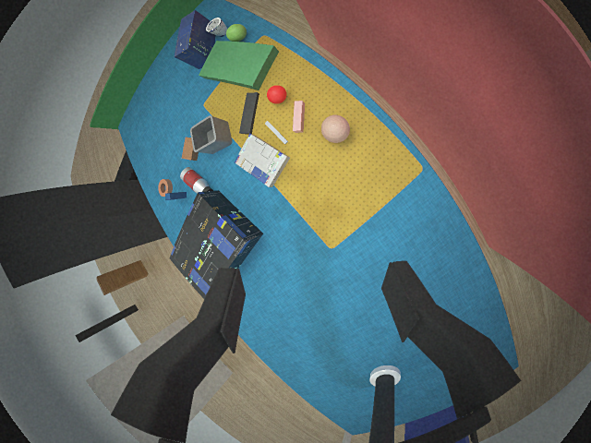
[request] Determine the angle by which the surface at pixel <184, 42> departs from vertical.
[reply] 89 degrees.
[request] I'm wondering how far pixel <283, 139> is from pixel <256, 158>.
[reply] 2.9 in.
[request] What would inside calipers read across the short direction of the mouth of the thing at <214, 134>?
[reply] 2.4 in.
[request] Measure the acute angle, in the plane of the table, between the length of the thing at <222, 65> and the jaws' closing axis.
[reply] 28 degrees.
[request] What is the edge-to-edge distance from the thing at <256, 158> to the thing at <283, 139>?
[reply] 0.7 in.
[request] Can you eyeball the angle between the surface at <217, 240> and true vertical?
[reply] 90 degrees.
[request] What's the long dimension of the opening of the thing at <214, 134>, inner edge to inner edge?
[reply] 2.7 in.
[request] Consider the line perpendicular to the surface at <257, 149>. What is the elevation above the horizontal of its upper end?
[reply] 90 degrees.
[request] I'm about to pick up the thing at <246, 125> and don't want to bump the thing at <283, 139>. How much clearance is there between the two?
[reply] 1.3 in.
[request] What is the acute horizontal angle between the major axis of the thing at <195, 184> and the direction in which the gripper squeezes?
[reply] 35 degrees.
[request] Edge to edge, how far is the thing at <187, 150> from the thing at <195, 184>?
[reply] 0.8 in.
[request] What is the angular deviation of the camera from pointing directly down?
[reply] 22 degrees.
